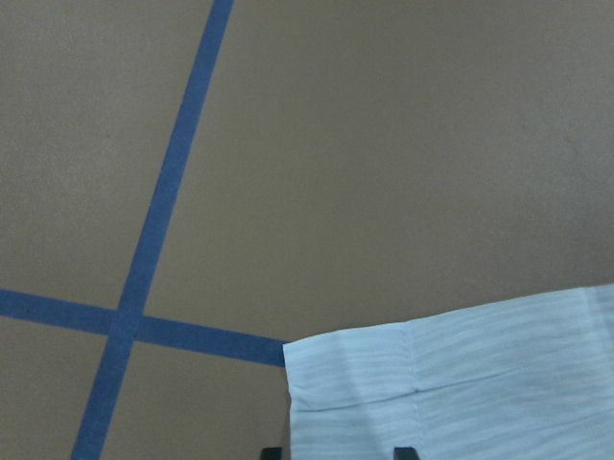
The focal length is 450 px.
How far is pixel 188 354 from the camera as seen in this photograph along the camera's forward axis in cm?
16.8

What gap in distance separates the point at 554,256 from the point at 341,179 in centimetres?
9.8

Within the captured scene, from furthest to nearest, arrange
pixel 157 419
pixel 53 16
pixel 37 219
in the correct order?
pixel 53 16 > pixel 37 219 > pixel 157 419

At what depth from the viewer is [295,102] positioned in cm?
20.8

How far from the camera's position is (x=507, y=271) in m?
0.188

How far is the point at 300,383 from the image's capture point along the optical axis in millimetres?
165

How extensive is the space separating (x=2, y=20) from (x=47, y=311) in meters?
0.145

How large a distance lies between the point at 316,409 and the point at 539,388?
0.085 metres

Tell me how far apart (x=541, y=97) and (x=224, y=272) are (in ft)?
0.577

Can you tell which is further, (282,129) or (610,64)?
(610,64)

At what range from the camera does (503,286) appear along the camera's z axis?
186 mm

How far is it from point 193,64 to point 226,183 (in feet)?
0.210

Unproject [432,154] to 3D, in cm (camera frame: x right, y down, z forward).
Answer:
(5.7, -3.6, 20.4)

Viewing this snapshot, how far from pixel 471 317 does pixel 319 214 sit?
0.074 m

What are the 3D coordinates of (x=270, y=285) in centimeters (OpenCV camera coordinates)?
(-1.5, 2.1, 17.9)

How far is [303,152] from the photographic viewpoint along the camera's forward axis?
200 mm

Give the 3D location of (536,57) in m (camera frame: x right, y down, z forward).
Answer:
(0.118, -0.091, 0.229)

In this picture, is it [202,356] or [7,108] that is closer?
[202,356]

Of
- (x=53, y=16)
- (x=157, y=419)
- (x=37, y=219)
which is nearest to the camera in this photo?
(x=157, y=419)

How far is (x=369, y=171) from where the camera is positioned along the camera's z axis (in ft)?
0.654

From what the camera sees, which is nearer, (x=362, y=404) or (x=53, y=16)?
(x=362, y=404)

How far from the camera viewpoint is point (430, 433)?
0.160 metres

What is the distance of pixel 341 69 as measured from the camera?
0.710ft
